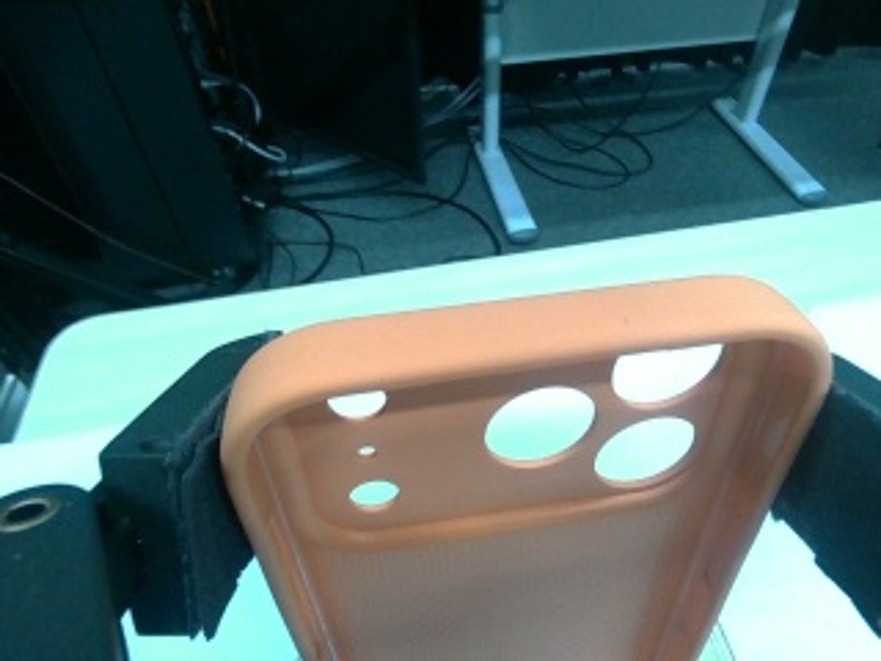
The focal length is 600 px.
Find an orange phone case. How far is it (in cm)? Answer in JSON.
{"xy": [455, 535], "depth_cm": 8.8}
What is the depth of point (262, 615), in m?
0.217
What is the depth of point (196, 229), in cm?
118.0
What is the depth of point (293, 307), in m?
0.345
